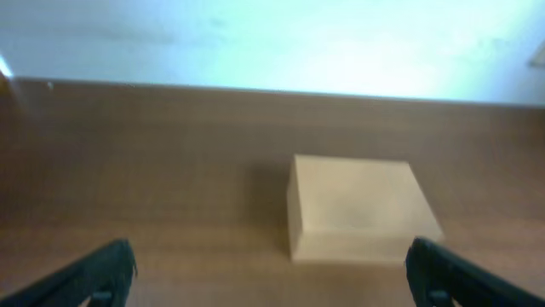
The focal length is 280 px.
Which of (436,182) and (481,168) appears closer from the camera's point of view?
(436,182)

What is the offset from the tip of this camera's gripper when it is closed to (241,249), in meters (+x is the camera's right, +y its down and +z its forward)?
(-0.048, 0.114, 0.332)

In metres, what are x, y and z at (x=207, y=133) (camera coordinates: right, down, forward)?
(-0.143, -0.045, 0.603)

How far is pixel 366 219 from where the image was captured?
37.2 centimetres

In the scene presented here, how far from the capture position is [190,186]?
50.0 cm

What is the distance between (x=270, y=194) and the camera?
0.509m

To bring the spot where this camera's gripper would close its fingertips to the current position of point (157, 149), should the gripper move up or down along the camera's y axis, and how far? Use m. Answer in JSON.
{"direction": "up", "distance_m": 0.043}

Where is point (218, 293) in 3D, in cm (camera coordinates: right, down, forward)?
(-7.5, 19.2, 37.8)

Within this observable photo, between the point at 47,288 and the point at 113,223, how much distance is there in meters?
0.428

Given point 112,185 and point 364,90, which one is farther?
point 364,90

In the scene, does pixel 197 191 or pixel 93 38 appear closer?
pixel 197 191

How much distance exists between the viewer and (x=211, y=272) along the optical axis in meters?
0.397

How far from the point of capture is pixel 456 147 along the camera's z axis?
680 mm

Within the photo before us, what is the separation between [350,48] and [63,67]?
721 mm

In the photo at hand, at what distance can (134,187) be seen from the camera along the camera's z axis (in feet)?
1.587

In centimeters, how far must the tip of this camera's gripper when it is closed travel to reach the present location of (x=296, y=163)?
34.0

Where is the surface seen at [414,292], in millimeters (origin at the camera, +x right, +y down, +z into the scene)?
(47, 46, 91)

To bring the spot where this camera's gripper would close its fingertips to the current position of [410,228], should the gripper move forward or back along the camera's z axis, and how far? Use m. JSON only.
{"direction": "forward", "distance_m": 0.276}

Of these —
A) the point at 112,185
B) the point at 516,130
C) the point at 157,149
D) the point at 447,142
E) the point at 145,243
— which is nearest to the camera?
the point at 145,243

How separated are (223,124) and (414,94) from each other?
573 mm

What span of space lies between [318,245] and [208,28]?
1.764 feet

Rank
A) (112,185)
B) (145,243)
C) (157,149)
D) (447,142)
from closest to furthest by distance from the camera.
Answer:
1. (145,243)
2. (112,185)
3. (157,149)
4. (447,142)

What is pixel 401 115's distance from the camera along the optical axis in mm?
748

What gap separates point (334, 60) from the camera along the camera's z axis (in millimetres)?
721

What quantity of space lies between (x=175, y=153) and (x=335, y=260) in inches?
14.06

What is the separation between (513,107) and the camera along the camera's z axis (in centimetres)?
86.2

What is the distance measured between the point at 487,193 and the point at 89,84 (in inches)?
37.19
